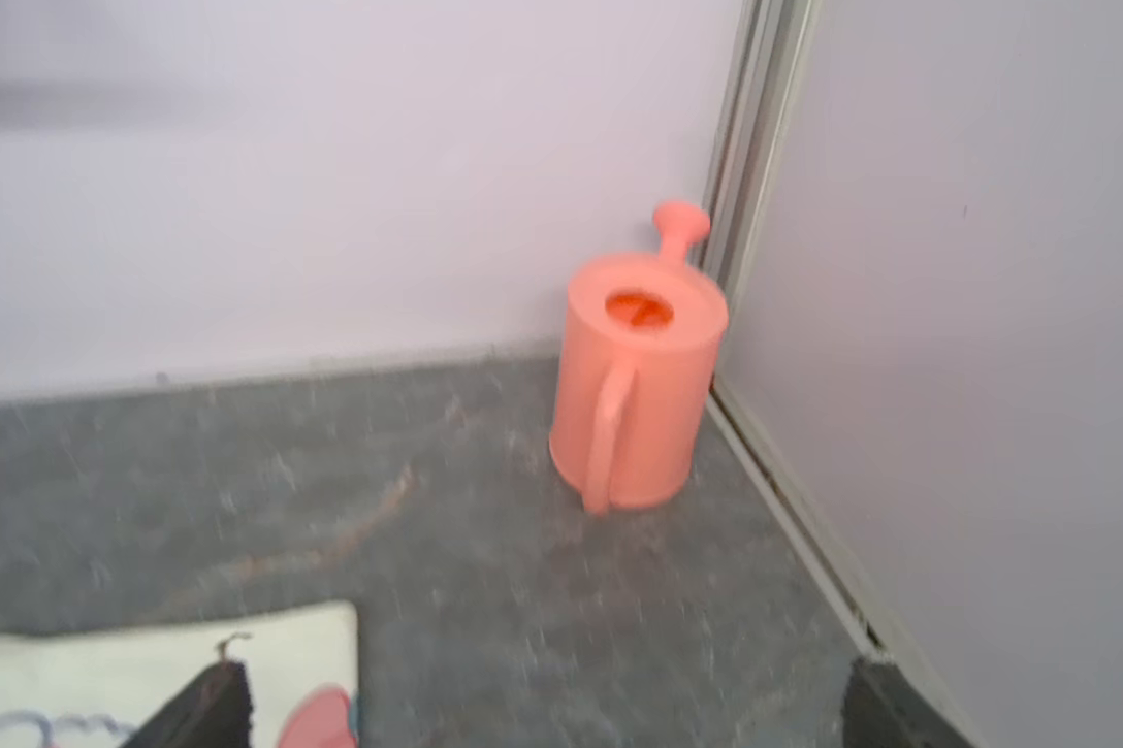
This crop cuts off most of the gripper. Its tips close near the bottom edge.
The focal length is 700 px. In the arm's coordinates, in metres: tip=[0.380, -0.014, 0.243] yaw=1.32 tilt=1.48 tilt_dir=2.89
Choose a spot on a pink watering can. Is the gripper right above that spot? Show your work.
Pink watering can: pixel (638, 401)
Going straight down, the gripper lands: below the image
Gap right in the image ~ 0.063 m
Gap up in the image ~ 0.256 m
Image right, in the arm's axes = (cos(yaw), sin(yaw)) = (cos(1.32), sin(1.32)) = (0.248, 0.969)
Image up, in the arm's axes = (-sin(yaw), cos(yaw)) = (-0.969, 0.248)
Move = gap right * image right + gap up * image up = 0.063 * (0.248, 0.969) + 0.256 * (-0.969, 0.248) = (-0.232, 0.125) m
Goal = tip + move = (0.380, -0.014) + (-0.232, 0.125) = (0.148, 0.111) m
Distance to move = sqrt((-0.232)**2 + 0.125**2) = 0.264 m
Lined up (within 0.02 m)? 0.264 >= 0.02, so no
